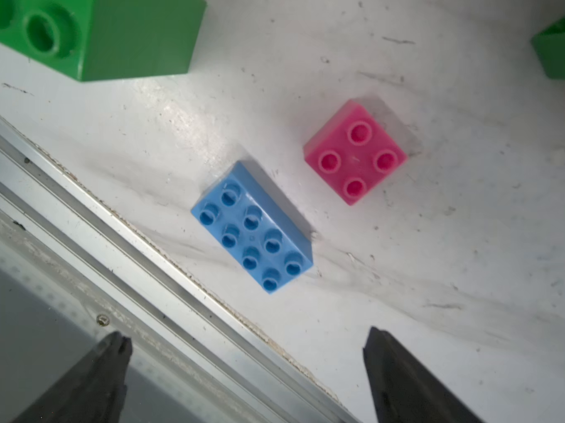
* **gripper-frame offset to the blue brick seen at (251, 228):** right 0.1 centimeters, then up 0.9 centimeters, then forward 5.4 centimeters
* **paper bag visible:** no
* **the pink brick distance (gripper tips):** 8.4 centimeters
